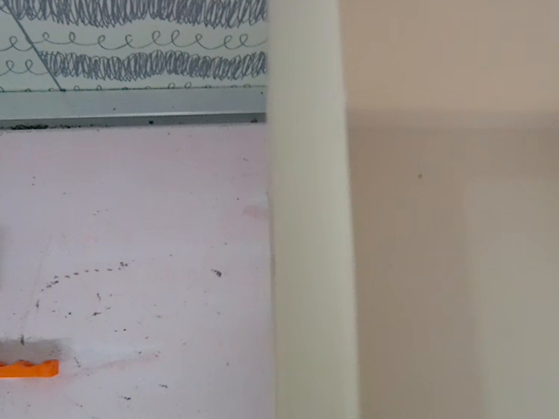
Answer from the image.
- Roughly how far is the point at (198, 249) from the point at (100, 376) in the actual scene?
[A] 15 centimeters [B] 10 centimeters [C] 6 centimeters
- B
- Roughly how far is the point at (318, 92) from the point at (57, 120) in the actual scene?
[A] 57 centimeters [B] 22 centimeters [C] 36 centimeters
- C
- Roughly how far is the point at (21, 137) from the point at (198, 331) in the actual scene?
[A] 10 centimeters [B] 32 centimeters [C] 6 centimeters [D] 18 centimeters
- D
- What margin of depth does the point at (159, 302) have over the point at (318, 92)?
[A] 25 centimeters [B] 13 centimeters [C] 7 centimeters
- A
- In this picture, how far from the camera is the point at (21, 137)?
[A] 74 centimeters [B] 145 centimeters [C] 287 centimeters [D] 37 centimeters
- D
